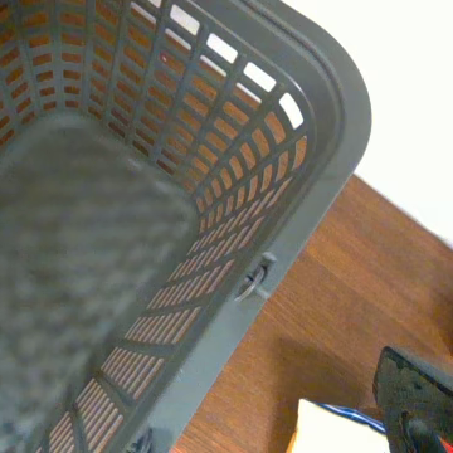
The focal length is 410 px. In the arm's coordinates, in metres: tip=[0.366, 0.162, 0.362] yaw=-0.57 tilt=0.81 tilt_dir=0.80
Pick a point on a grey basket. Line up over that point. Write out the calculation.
Grey basket: at (93, 150)
Where the gripper would land: (109, 368)
Offset right in the picture ~ -0.030 m
Offset up in the picture ~ 0.245 m
Picture right, in the arm's axes = (cos(yaw), sin(yaw)) = (cos(-0.57), sin(-0.57)) = (0.842, -0.540)
Picture up, in the arm's axes = (-sin(yaw), cos(yaw)) = (0.540, 0.842)
Move = offset right * picture right + offset up * picture up = -0.030 * (0.842, -0.540) + 0.245 * (0.540, 0.842) = (0.107, 0.222) m
New position = tip + move = (0.366, 0.162) + (0.107, 0.222) = (0.473, 0.384) m
Length of the move = sqrt(0.107**2 + 0.222**2) = 0.246 m
Lined up to begin with (within 0.02 m)? 0.246 >= 0.02, so no
